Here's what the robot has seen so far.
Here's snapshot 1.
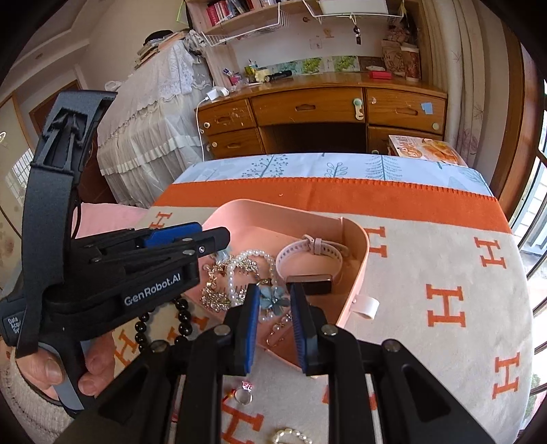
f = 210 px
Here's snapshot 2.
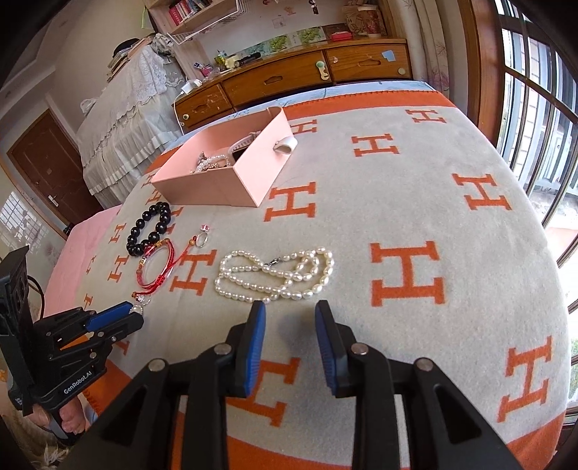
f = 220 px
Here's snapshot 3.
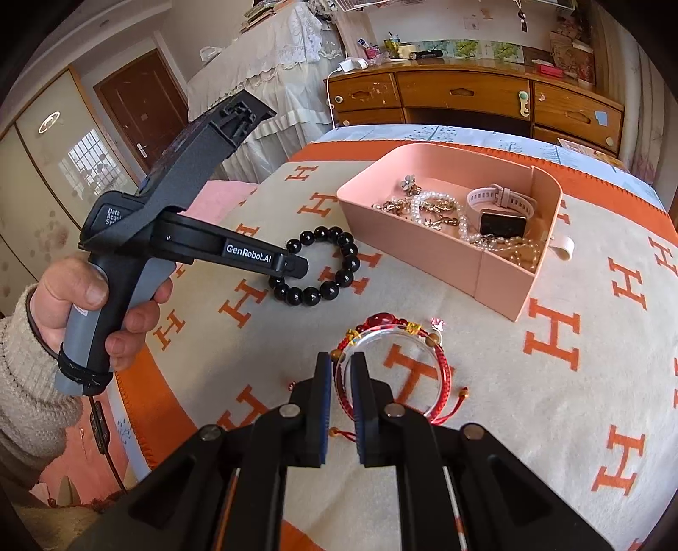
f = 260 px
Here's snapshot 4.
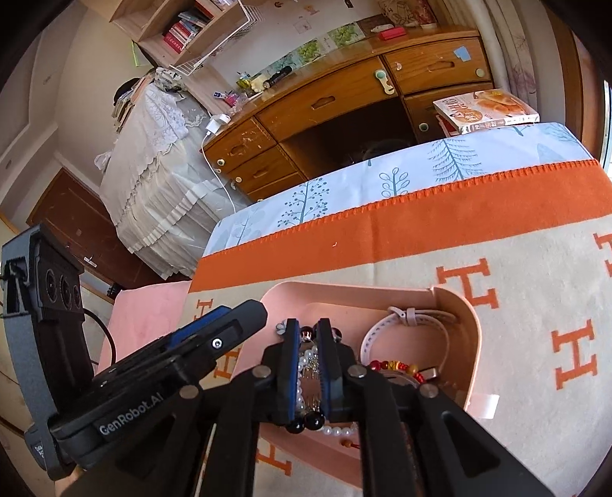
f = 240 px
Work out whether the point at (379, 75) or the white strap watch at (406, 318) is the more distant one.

The point at (379, 75).

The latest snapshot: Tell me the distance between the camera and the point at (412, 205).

8.8 in.

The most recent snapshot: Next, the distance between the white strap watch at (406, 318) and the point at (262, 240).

9.5 in.

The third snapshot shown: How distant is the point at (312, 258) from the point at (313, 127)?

44.1 in.

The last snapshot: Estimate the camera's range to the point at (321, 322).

4.5 in.

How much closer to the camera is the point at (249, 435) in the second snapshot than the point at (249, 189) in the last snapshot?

40.3 in.

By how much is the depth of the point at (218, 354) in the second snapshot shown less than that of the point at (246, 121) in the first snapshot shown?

32.4 in.

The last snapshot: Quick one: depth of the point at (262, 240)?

13.4 in.

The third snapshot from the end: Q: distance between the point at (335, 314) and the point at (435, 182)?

5.5 in.

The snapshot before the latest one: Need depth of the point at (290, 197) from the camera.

13.4 in.

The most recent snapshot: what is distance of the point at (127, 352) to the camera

30.7 in.

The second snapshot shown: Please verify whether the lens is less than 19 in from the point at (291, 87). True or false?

False.

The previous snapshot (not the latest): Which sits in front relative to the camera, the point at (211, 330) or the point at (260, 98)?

The point at (211, 330).

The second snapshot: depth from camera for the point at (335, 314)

4.9 in.

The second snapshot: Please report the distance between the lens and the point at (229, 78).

32.3 in.

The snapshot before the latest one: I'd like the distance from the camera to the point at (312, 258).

9.7 in.

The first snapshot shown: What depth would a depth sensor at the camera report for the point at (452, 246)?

6.9 in.

